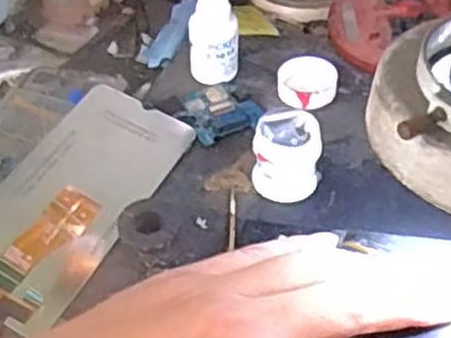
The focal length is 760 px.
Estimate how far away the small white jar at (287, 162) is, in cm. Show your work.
Edges: (287, 109), (287, 204)
True size: about 5.0 cm
Size in pixels = 204 - 109 = 95 px
Depth = focal length * true size / size in pixels = 760 * 5.0 / 95 = 40.0 cm
